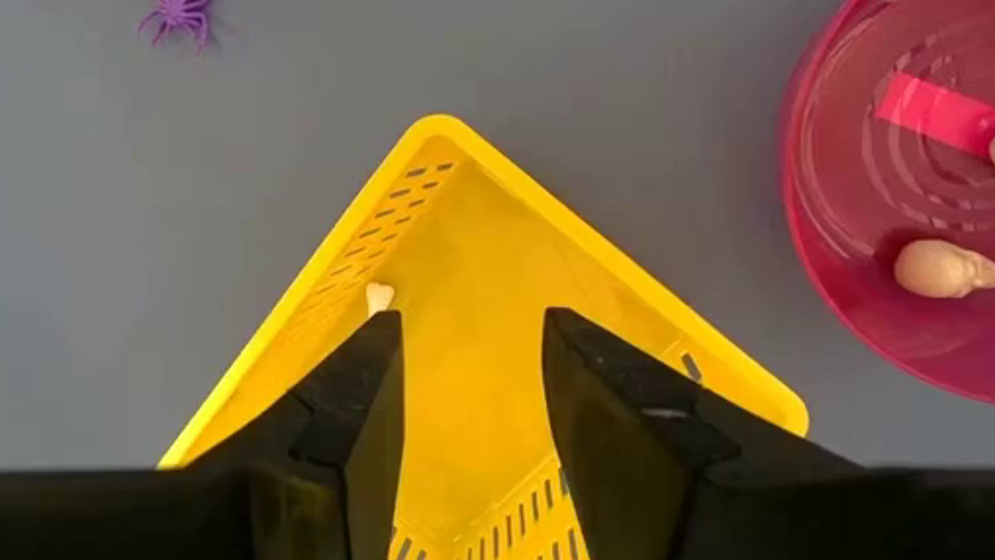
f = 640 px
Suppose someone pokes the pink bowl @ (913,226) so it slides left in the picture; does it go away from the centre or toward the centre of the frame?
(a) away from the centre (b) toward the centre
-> b
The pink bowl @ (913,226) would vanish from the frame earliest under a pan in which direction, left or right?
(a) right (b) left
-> b
